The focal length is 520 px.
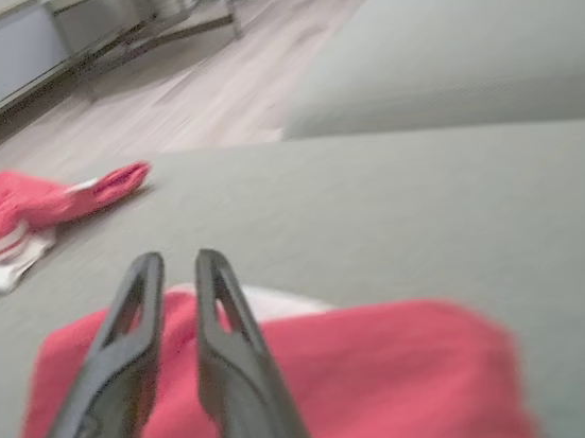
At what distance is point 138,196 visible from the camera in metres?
0.434

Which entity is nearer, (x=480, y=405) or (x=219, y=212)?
(x=480, y=405)

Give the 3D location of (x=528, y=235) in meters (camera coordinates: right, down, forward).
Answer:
(0.106, 0.008, 0.269)

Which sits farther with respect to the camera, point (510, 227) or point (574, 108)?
point (574, 108)

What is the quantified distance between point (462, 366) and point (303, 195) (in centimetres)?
21.7

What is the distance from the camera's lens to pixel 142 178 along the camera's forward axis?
0.445 m

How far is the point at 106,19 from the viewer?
2732 mm

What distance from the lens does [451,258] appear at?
0.268 meters

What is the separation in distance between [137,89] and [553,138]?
2.088 meters

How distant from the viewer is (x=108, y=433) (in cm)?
6.4

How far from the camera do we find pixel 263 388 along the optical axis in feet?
0.234

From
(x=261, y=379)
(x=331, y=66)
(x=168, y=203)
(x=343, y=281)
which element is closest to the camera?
(x=261, y=379)

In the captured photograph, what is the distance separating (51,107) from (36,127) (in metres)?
0.259

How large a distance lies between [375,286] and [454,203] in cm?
7.6

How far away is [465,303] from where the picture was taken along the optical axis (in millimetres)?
242

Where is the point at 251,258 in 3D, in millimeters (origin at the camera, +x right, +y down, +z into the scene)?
(-25, 23, 310)

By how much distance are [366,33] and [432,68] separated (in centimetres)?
14.4

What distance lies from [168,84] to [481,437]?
215.3 cm

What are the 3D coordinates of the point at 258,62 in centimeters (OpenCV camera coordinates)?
(-13.1, -59.2, 199.7)

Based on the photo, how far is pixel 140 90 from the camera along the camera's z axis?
2.173m

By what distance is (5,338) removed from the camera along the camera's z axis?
12.26 inches

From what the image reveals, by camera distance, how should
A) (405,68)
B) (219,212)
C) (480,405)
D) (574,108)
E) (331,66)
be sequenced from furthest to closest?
(331,66), (405,68), (574,108), (219,212), (480,405)

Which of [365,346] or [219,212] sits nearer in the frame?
[365,346]
